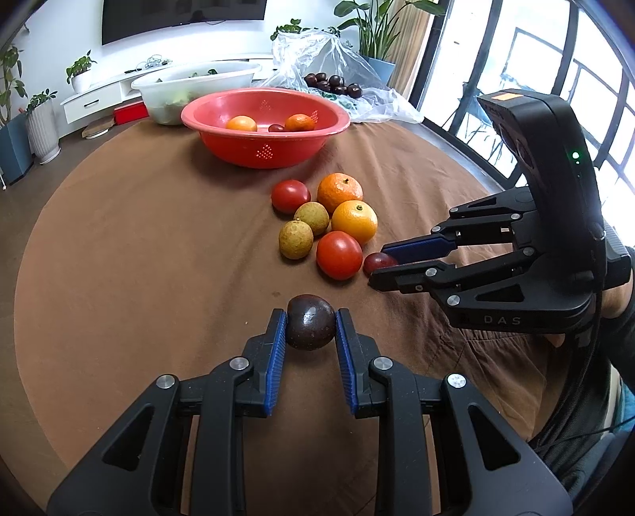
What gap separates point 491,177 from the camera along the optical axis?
68.77 inches

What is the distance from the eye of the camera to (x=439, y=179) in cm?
32.0

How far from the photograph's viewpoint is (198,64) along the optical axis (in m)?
0.361

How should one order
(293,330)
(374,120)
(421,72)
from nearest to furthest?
(293,330)
(374,120)
(421,72)

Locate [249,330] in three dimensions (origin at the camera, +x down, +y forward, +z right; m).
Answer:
(0.046, 0.140, -0.037)

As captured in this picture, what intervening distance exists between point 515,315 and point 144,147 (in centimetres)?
41.2

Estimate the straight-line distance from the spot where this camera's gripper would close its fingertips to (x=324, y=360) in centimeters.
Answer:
3.0

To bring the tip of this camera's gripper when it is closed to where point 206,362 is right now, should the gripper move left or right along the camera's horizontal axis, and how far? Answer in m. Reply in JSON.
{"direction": "left", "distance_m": 0.059}

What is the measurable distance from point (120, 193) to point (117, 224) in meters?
0.051

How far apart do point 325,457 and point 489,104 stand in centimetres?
21.3

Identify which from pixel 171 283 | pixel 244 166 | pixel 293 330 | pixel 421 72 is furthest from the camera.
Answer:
pixel 421 72

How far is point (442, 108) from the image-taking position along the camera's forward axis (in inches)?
79.76

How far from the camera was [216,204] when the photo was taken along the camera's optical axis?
0.670ft

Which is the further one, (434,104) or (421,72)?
(434,104)

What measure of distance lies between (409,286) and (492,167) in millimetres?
2418

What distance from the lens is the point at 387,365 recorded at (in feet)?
0.247

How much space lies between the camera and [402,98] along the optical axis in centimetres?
36.1

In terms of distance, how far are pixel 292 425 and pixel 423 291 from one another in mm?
111

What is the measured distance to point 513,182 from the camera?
1.547m

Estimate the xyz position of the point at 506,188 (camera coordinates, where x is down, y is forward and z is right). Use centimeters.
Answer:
(-59.5, 162.5, 177.3)

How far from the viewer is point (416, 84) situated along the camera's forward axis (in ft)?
6.574

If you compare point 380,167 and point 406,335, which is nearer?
point 406,335

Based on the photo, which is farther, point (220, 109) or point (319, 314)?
point (220, 109)

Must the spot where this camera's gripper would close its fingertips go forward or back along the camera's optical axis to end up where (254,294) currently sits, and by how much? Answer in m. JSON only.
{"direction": "forward", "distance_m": 0.026}

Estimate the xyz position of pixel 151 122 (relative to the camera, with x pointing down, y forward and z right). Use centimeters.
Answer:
(-23.5, 32.2, -28.1)

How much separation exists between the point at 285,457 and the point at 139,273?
0.510 ft

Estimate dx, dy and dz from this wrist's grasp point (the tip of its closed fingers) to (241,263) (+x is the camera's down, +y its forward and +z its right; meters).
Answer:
(-0.028, 0.039, -0.049)
